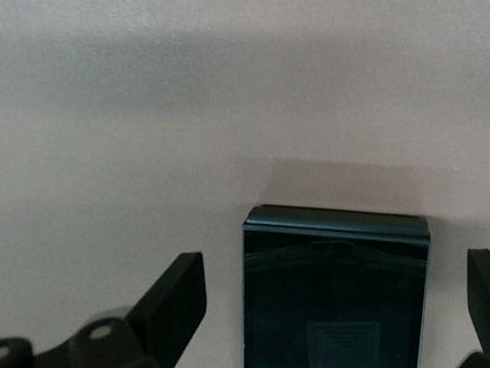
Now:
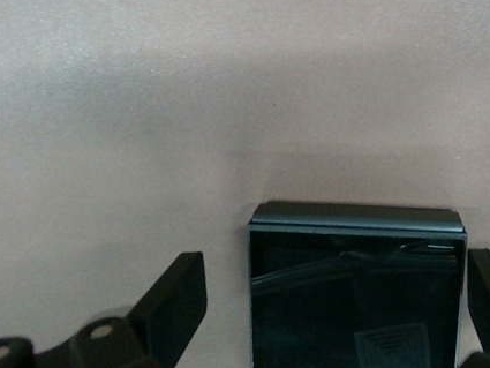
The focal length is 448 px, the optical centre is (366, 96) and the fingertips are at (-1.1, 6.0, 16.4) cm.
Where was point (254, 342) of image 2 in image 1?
[245, 326]
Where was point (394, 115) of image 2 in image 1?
[407, 123]
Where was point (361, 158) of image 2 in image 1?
[355, 169]
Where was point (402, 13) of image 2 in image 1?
[430, 36]
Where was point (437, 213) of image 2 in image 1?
[413, 221]
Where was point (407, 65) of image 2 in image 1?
[426, 81]
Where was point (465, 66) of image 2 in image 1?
[476, 90]
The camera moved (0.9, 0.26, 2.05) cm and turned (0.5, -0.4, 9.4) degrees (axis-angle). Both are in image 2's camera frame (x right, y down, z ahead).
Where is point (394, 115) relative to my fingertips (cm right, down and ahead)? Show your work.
In image 1: (407, 123)
Lens distortion: small
Corrected for the turn = (407, 123) rotated by (-0.5, 0.4, -9.4) degrees = (414, 120)
Shift in x = 414 - 394 = 20 px
Pixels from centre = 414 - 366 = 48 px
Depth = (focal length × move right - pixels from centre × move ahead) / shift = (448 × 0.9 - 48 × 2.05) / 20 = (403.2 - 98.4) / 20 = 304.8 / 20 = 15.2 cm
Right of the camera = (x - centre x) × depth / focal length = (394 - 366) × 15.2 / 448 = 0.9 cm
Down from the camera = (y - centre y) × depth / focal length = (115 - 96) × 15.2 / 448 = 0.6 cm
Offset = (right, down, depth) - fingertips = (0.9, 0.6, 15.2) - (-1.1, 6.0, 16.4) = (2.0, -5.4, -1.2) cm
Would the fingertips close on that exact spot? no
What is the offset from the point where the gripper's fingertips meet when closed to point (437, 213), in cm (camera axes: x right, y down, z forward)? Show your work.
In image 1: (413, 221)
Lens distortion: small
Corrected for the turn = (413, 221) rotated by (-0.5, 0.4, -9.4) degrees = (436, 216)
Shift in y = 216 - 213 = 3 px, too small to triangulate
Depth by eye ≈ 15.2 cm
Right of the camera = (x - centre x) × depth / focal length = (437 - 366) × 15.2 / 448 = 2.4 cm
Down from the camera = (y - centre y) × depth / focal length = (213 - 96) × 15.2 / 448 = 4.0 cm
Offset = (right, down, depth) - fingertips = (2.4, 4.0, 15.2) - (-1.1, 6.0, 16.4) = (3.5, -2.0, -1.2) cm
Would the fingertips close on that exact spot? no
